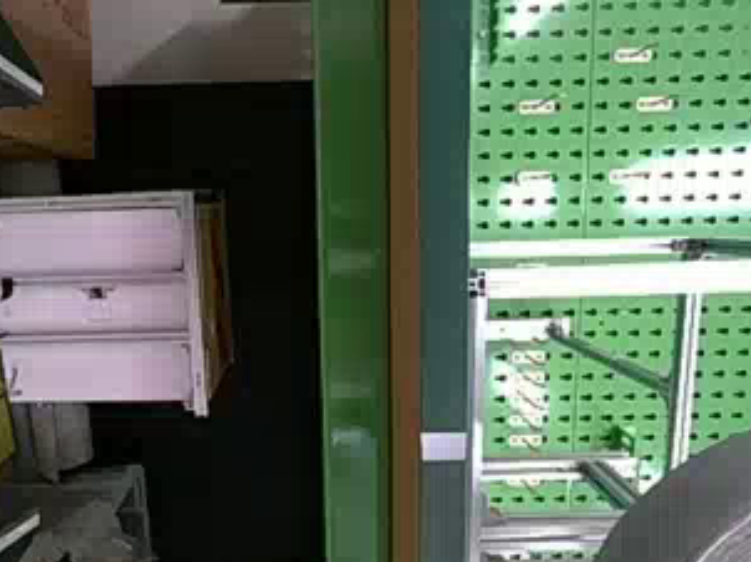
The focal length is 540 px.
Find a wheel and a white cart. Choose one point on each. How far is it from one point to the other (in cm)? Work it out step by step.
Wheel: at (692, 523), depth ≈ 25.3 cm
White cart: at (83, 309), depth ≈ 85.9 cm
Gap in the image plane ≈ 54.2 cm
Depth gap = 85.9 - 25.3 = 60.6 cm
Total distance = sqrt(gap in the image plane^2 + depth gap^2) = sqrt(54.2^2 + 60.6^2) = 81.3 cm
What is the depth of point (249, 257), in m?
1.237
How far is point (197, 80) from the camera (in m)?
1.251
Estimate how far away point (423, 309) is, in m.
0.332
